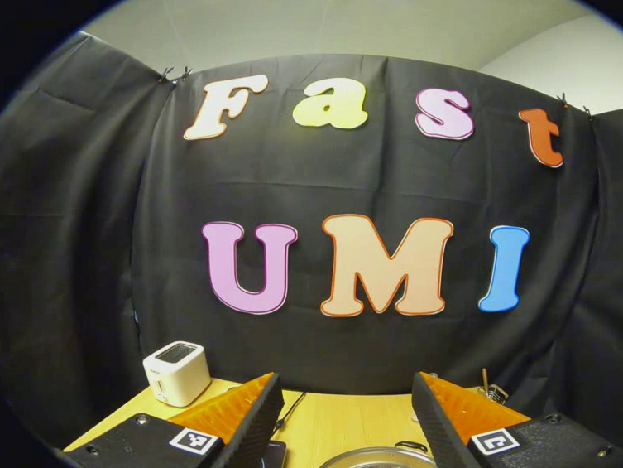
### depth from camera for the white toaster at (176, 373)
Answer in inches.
around 22.1 inches

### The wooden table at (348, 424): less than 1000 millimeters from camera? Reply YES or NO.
YES

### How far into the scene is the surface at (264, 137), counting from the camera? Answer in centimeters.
around 76.2 centimeters

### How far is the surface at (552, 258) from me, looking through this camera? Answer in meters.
around 0.554 meters

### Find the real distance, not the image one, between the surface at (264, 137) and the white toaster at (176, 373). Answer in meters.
around 0.810 meters

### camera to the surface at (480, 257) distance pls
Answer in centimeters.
around 61.3 centimeters

